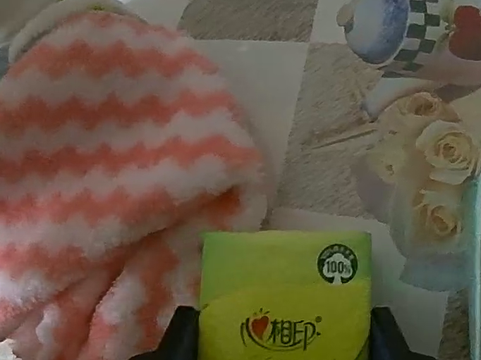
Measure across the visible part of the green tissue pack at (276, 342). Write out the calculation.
True size ≈ 4.2 cm
Edges: (199, 339), (367, 347)
Apparent size = √((367 - 199)² + (347 - 339)²) = 168 px
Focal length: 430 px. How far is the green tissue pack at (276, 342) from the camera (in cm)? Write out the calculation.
Distance = focal length · true size / apparent size = 430 · 4.2 / 168 = 10.8 cm
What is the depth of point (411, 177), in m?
0.134
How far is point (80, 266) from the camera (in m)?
0.119
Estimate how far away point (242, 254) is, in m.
0.110
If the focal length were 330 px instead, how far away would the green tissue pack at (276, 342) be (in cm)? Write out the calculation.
Distance = focal length · true size / apparent size = 330 · 4.2 / 168 = 8.2 cm
